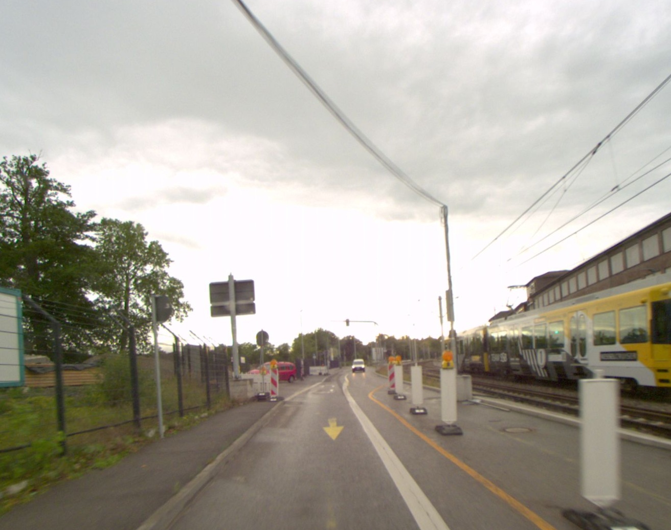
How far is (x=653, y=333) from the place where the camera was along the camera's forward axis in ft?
45.0

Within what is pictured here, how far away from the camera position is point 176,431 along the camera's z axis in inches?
390

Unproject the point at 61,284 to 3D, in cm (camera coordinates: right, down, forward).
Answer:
(-2638, 210, 4553)

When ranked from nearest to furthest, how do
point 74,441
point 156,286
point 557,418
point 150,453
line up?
1. point 74,441
2. point 150,453
3. point 557,418
4. point 156,286

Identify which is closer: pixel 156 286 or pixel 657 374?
pixel 657 374

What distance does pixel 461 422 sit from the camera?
1085 centimetres

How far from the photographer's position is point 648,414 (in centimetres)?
1132

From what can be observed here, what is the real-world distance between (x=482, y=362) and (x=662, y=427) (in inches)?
863

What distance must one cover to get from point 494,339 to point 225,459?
83.8 feet

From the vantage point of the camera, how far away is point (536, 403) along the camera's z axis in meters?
14.4

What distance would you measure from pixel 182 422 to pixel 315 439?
3839mm

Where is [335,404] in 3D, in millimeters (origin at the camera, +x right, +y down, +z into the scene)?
(10, 5164, 16492)

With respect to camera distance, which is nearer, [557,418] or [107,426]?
[107,426]

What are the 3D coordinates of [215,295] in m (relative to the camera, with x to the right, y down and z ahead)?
(-4.99, 1.40, 19.61)

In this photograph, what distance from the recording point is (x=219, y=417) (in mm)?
13202

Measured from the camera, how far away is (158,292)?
61.9 m

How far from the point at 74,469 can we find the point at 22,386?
27.6ft

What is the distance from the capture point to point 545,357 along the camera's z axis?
69.4 ft

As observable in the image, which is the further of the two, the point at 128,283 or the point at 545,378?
the point at 128,283

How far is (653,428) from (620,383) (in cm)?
631

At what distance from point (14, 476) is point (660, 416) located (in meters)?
13.1

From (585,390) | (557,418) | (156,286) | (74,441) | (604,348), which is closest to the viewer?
(74,441)

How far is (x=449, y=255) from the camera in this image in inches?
644
